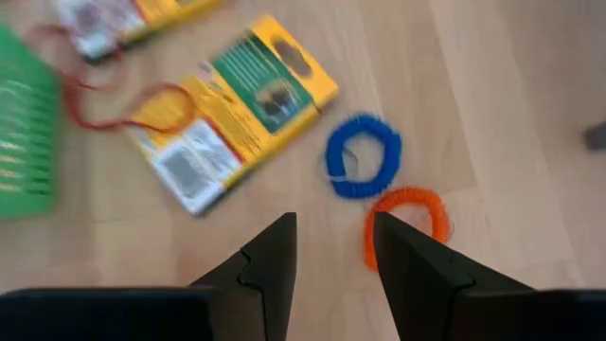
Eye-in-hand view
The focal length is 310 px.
How do the point at (156,183) and the point at (291,262) compare, which is closer to the camera? point at (291,262)
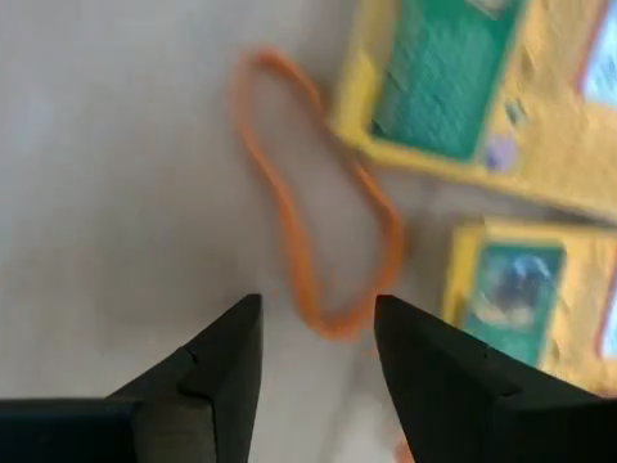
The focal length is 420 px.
How do the point at (76,165) and the point at (459,315) compare, which is closer to the camera? point at (76,165)
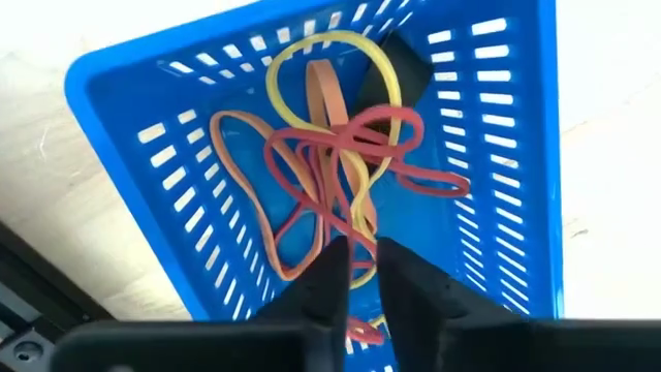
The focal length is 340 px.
How do the point at (515,16) and the point at (331,114) compare, which is closer to the camera? point at (515,16)
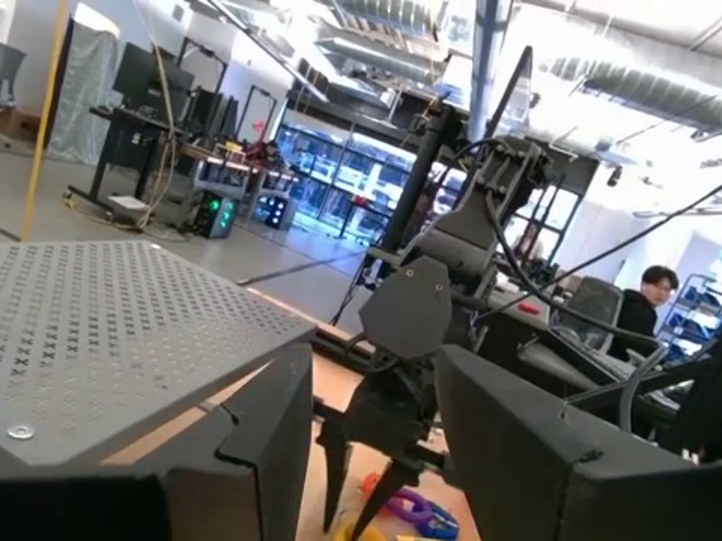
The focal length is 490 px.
How do the point at (509,326) and the point at (74,50) compare, which is closer to the camera? point at (509,326)
